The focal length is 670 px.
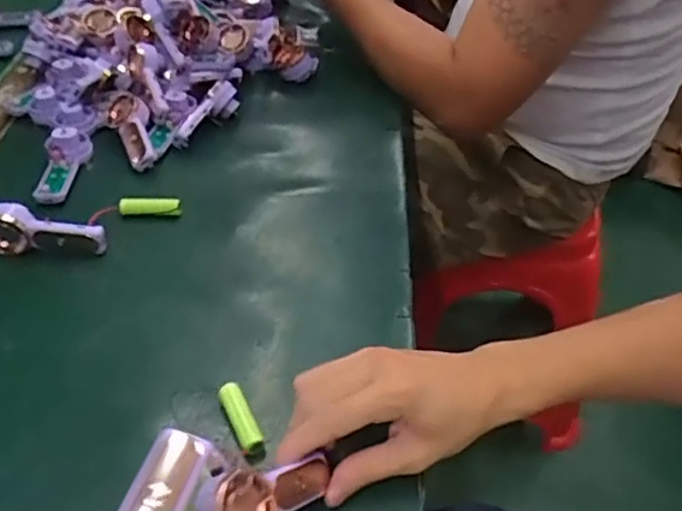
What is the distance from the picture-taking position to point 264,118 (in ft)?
2.356

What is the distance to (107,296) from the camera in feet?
1.872

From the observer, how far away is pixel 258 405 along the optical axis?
0.461m

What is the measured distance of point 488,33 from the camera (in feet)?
2.097

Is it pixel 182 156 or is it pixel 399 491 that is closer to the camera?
pixel 399 491

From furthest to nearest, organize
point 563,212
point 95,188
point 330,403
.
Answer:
1. point 563,212
2. point 95,188
3. point 330,403

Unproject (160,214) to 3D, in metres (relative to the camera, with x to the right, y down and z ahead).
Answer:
(-0.153, -0.035, 0.576)

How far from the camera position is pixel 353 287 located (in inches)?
20.82

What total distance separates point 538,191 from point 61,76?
57.2 cm

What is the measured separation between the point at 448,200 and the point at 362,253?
0.337 m

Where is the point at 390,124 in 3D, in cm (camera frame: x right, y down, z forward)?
(5.3, -14.0, 71.1)

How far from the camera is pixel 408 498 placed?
0.396m

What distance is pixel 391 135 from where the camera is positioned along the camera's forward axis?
0.693m

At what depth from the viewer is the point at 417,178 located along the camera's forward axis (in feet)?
2.796

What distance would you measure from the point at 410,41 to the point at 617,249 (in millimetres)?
1149

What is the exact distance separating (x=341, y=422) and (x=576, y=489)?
83.0 cm

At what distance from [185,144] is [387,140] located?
202 millimetres

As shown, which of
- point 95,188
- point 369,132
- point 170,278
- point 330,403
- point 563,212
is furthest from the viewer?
point 563,212

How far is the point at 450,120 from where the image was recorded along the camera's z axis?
766mm

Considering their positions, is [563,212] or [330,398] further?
[563,212]

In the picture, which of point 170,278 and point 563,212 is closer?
point 170,278

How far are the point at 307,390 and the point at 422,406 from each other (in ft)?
0.231

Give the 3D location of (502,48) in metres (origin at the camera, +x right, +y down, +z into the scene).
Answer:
(0.156, -0.201, 0.642)
